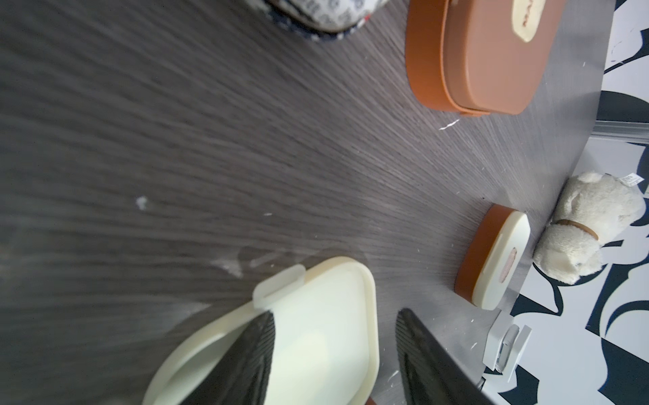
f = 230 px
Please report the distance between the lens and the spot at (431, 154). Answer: 14.2 cm
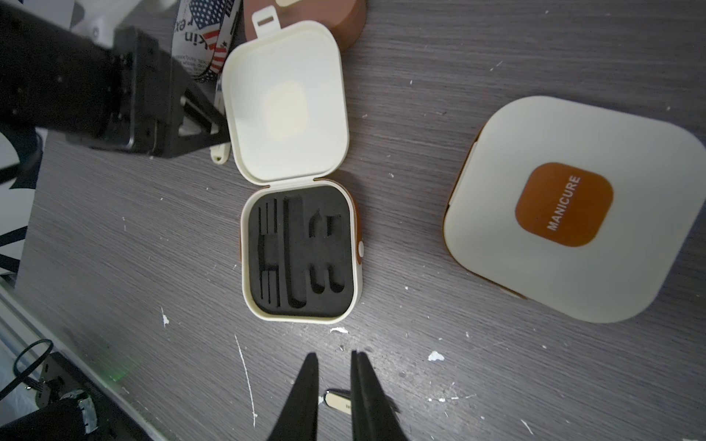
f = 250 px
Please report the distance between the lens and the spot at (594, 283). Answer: 13.3 cm
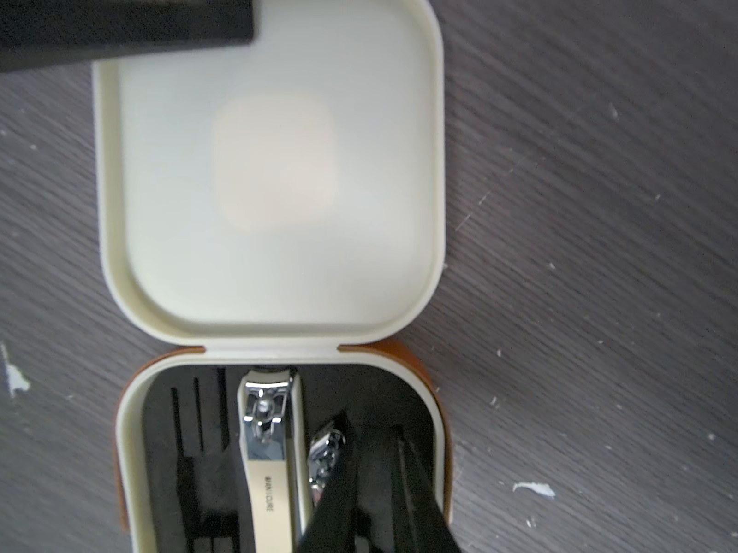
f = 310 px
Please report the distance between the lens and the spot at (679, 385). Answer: 10.2 cm
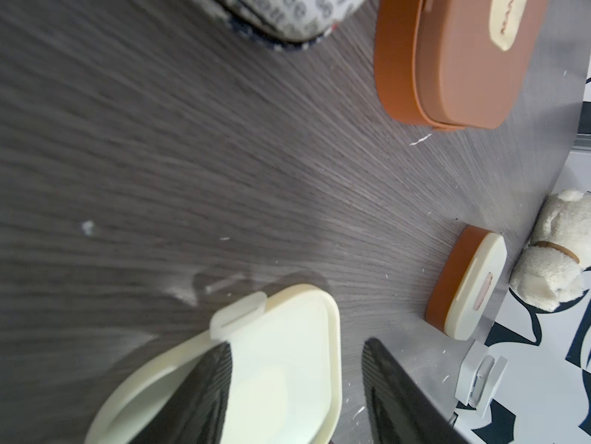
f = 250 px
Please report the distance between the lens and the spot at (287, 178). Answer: 9.3 cm
